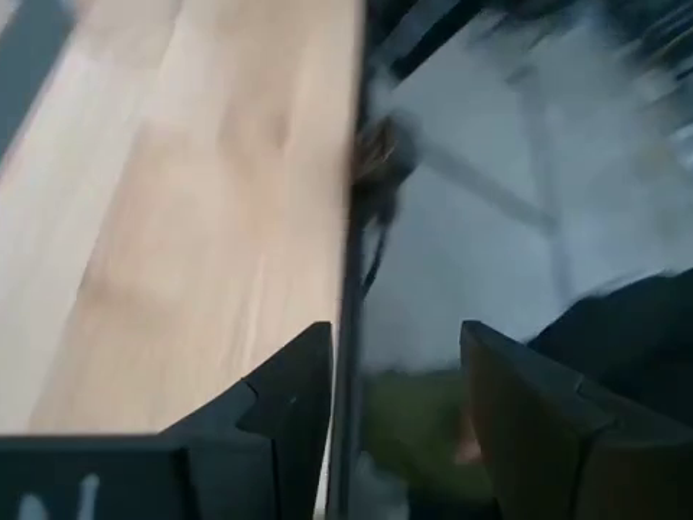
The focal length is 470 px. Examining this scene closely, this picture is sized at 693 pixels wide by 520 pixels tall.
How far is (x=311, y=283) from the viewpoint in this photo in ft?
0.995

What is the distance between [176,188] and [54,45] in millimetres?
98

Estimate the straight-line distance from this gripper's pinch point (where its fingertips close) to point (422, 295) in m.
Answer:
1.514

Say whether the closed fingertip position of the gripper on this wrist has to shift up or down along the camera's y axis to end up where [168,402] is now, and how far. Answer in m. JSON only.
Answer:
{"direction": "down", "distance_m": 0.049}

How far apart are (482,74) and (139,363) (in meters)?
2.567

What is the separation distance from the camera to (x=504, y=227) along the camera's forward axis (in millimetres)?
2064

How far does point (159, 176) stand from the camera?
266mm

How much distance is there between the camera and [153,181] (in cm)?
26.3

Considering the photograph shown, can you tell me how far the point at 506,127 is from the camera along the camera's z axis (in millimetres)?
2386

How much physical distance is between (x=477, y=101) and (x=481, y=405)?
95.43 inches

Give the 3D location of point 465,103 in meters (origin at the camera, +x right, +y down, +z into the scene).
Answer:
(0.568, -0.746, 2.214)

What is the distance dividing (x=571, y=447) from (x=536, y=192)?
250.6 centimetres

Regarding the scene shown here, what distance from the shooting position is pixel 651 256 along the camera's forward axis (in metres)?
2.706

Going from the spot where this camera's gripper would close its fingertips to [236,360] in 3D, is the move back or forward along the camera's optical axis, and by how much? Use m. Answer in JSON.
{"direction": "forward", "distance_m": 0.146}

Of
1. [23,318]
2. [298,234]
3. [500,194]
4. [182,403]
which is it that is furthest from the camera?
[500,194]

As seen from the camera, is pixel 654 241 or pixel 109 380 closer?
pixel 109 380

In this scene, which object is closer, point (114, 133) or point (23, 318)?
point (23, 318)

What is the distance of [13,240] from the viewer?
213 mm

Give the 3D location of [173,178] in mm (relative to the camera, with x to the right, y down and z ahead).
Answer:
(-99, -47, 271)

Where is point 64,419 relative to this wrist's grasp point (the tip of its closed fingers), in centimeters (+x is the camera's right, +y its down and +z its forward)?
(-13.4, 4.8, 9.2)

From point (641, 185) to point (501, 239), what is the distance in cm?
162.0

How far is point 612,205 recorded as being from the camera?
105.88 inches

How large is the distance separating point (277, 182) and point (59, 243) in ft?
0.445

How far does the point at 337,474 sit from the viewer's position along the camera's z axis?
0.878 feet

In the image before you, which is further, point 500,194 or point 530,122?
point 530,122

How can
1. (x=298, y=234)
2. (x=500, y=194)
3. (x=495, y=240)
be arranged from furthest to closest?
1. (x=500, y=194)
2. (x=495, y=240)
3. (x=298, y=234)

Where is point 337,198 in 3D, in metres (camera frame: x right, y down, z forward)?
(-0.007, -0.045, 0.343)
